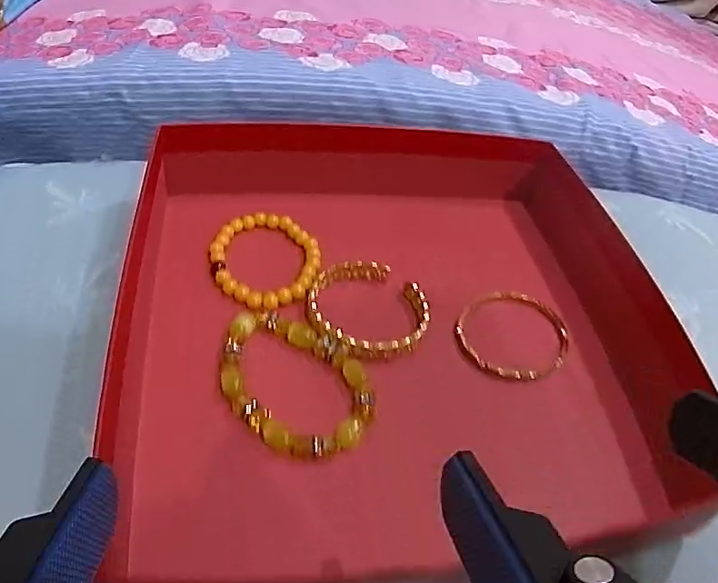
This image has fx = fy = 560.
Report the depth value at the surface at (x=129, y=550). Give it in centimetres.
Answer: Seen from the camera, the surface at (x=129, y=550) lies at a depth of 16.9 centimetres.
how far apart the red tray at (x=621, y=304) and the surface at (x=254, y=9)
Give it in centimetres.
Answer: The actual distance between the red tray at (x=621, y=304) and the surface at (x=254, y=9) is close to 40.3 centimetres.
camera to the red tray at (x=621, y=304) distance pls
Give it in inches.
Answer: The distance between the lens and the red tray at (x=621, y=304) is 10.6 inches.
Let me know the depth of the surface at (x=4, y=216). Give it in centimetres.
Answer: The z-distance from the camera to the surface at (x=4, y=216) is 28.3 centimetres.
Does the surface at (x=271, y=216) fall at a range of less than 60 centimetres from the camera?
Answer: yep
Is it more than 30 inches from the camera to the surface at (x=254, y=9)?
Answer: nope
